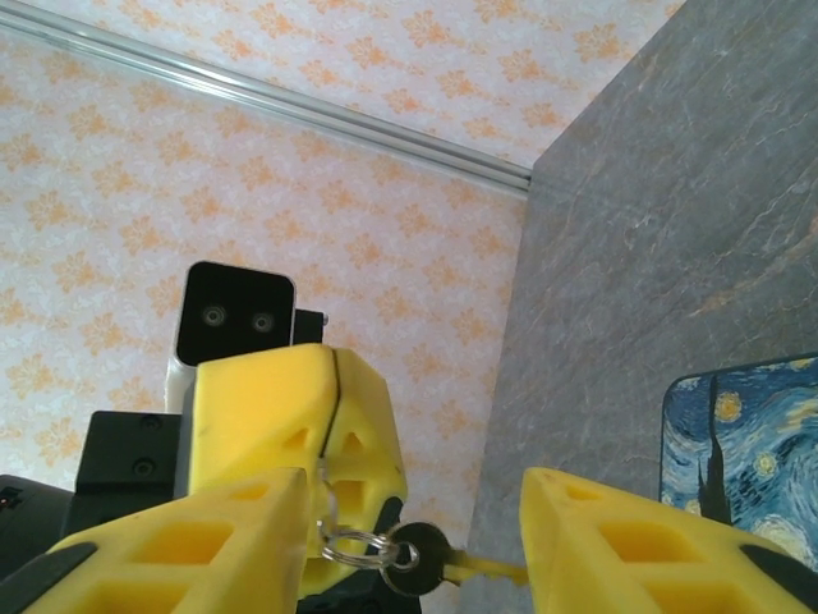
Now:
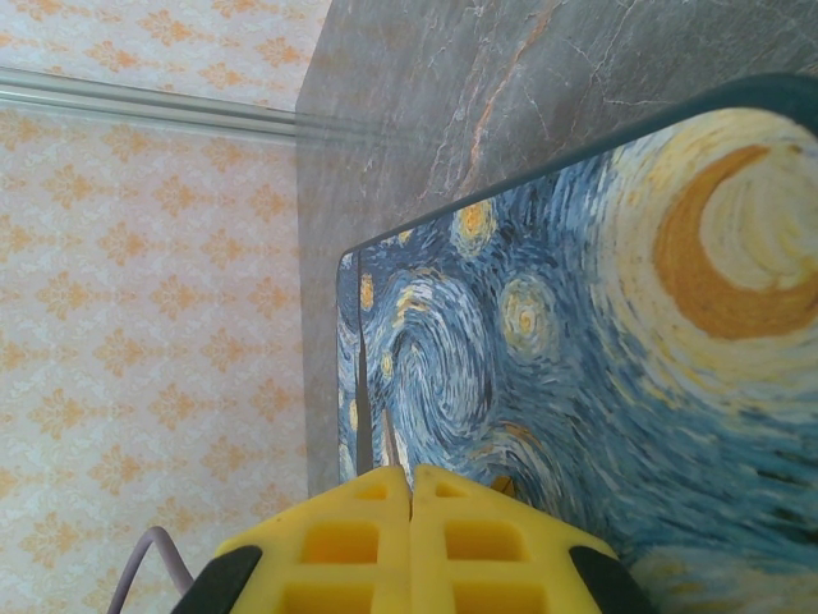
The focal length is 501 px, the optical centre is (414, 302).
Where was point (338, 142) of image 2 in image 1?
[596, 199]
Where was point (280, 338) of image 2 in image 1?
[470, 365]
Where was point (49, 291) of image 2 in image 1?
[301, 276]
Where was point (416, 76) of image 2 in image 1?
[734, 151]
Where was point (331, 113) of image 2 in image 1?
[591, 173]
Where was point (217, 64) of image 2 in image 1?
[482, 118]
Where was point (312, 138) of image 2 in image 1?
[555, 193]
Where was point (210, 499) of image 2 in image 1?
hidden
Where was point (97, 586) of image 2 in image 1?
hidden
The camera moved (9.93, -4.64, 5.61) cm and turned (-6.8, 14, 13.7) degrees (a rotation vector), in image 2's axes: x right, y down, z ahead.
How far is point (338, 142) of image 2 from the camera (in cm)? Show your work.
In image 1: (596, 199)
Lens distortion: small
With the camera's turn undone = (596, 199) rotated by (6.8, -14, -13.7) degrees = (436, 117)
Parallax in x = 436 − 338 = 98 px
Pixels from centre = 436 − 414 = 22 px
Depth = (focal length × move right − pixels from centre × move ahead) ÷ parallax = (501 × 9.93 − 22 × 5.61) ÷ 98 = (4974.93 − 123.42) ÷ 98 = 4851.51 ÷ 98 = 49.5 cm
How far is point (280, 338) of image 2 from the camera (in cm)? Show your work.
In image 1: (470, 365)
Lens distortion: small
With the camera's turn undone = (470, 365) rotated by (6.8, -14, -13.7) degrees = (354, 305)
Parallax in x = 354 − 280 = 74 px
Pixels from centre = 354 − 414 = -60 px
Depth = (focal length × move right − pixels from centre × move ahead) ÷ parallax = (501 × 9.93 − (-60) × 5.61) ÷ 74 = (4974.93 − (-336.6)) ÷ 74 = 5311.53 ÷ 74 = 71.8 cm
